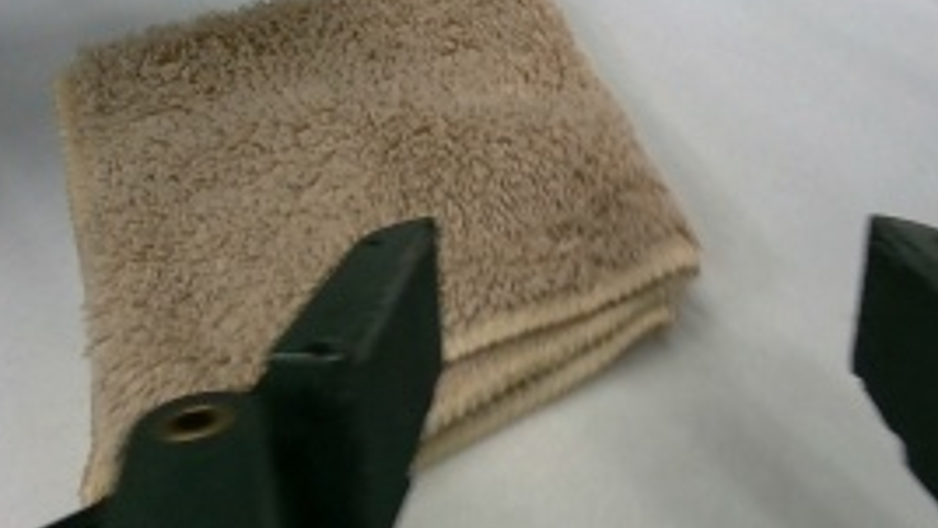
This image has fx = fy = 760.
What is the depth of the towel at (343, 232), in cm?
16.9
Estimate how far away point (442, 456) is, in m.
0.152
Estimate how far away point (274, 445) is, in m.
0.065
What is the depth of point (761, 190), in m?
0.178
